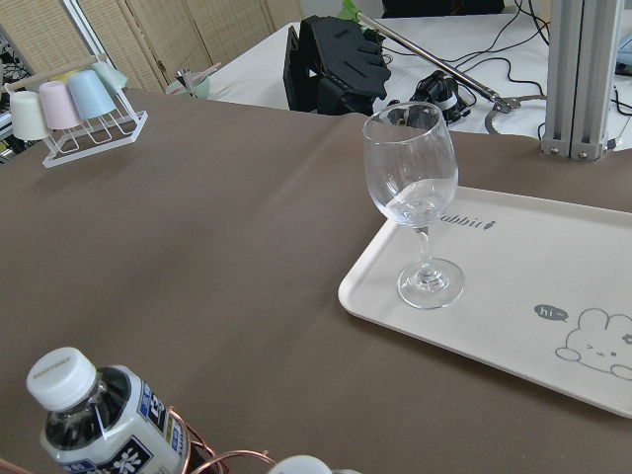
the surface at (x=525, y=421) further than 7 inches from cam
A: No
B: Yes

B

If you stretched a string from the surface at (x=616, y=321) straight to the surface at (x=402, y=422), how long would it be?
A: 53 inches
B: 15 inches
C: 28 inches
D: 8 inches

D

Estimate how far from the lens the surface at (x=278, y=181) is.
A: 15 inches
B: 54 inches
C: 28 inches
D: 8 inches

C

The surface at (x=18, y=319) and the surface at (x=34, y=183): which one is nearer to the camera?
A: the surface at (x=34, y=183)
B: the surface at (x=18, y=319)

B

Depth reading at the surface at (x=590, y=280)?
A: 17 inches
B: 11 inches

A

If I'm looking through this camera, how far away is the surface at (x=402, y=422)?
A: 15 inches
B: 8 inches

A

What's the range from the camera to the surface at (x=616, y=321)?
A: 8 inches
B: 16 inches
C: 31 inches

B

